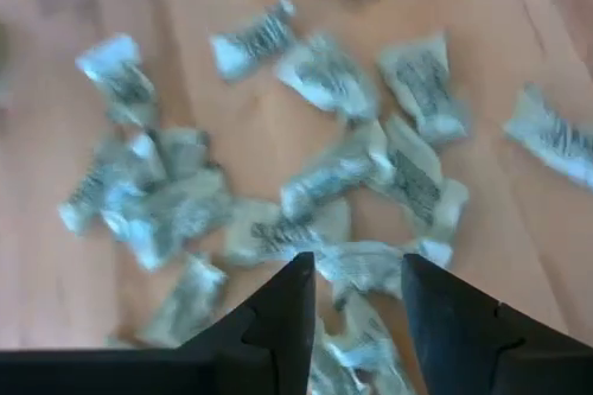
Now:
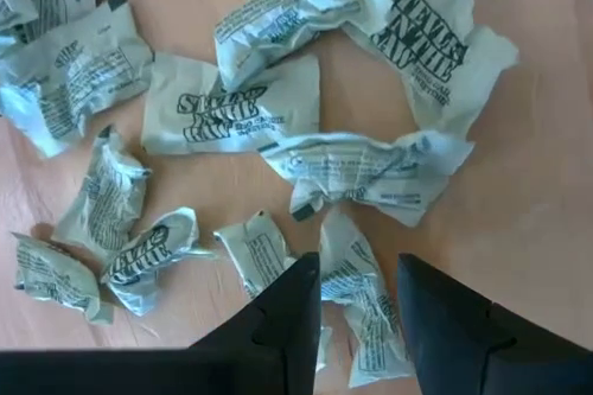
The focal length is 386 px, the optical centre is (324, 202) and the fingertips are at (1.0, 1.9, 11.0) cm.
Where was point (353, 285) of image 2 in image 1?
[374, 353]
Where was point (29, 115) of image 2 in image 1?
[143, 240]
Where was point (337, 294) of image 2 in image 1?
[363, 361]
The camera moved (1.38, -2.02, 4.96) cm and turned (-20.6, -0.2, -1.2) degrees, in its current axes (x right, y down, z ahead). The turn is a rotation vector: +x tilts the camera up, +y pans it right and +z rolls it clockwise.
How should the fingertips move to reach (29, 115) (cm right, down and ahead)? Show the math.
In image 1: (143, 240)
Lens distortion: small
Without the rotation = (143, 240) rotated by (20.6, 0.2, 1.2) degrees = (140, 95)
Disparity in x = 140 - 29 = 111 px
Pixels from centre = 140 - 324 = -184 px
Depth = (focal length × move right - pixels from centre × move ahead) / disparity = (386 × 1.38 - (-184) × 4.96) / 111 = (532.68 - (-912.64)) / 111 = 1445.32 / 111 = 13.0 cm
Right of the camera ≈ -10.1 cm
Down from the camera ≈ -3.0 cm
Offset = (right, down, depth) - fingertips = (-10.1, -3.0, 13.0) - (1.0, 1.9, 11.0) = (-11.1, -4.9, 2.0) cm
Between the fingers? no
